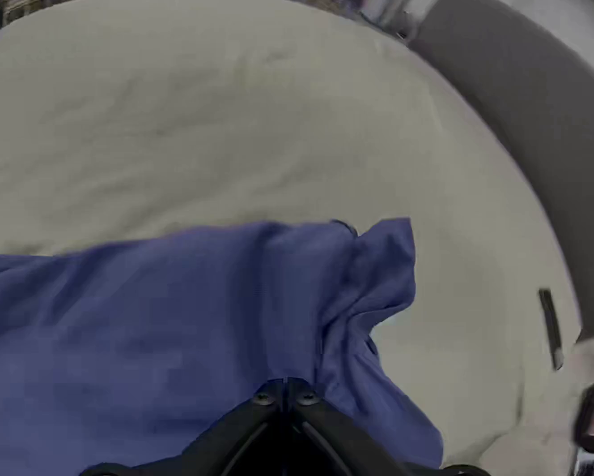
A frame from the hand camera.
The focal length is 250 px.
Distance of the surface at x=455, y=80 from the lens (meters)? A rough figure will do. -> Close to 0.77 m.
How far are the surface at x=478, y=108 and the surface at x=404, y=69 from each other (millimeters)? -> The distance is about 365 mm.
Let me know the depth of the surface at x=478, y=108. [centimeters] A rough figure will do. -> I'd estimate 71 cm.
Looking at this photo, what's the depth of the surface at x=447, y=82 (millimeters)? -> Close to 805 mm.
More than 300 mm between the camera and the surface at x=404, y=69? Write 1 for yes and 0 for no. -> 1
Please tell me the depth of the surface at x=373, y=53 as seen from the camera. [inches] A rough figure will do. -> Estimated at 22 in.
